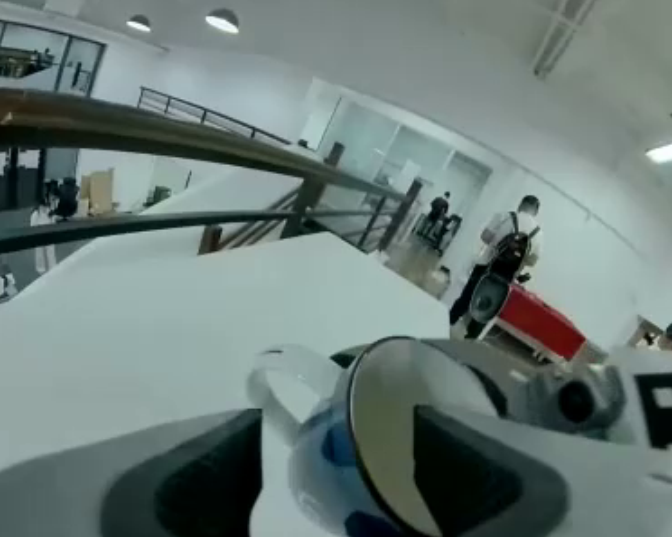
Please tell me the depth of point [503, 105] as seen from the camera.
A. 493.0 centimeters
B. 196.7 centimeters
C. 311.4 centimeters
C. 311.4 centimeters
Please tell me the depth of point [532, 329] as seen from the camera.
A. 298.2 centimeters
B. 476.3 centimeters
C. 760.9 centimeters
A. 298.2 centimeters
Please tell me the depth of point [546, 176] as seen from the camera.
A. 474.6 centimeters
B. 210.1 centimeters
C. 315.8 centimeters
C. 315.8 centimeters
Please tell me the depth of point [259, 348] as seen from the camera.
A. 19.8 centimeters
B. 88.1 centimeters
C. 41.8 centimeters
C. 41.8 centimeters
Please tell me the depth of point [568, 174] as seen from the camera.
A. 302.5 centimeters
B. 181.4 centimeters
A. 302.5 centimeters
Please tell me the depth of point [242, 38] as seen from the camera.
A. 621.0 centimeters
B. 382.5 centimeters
B. 382.5 centimeters
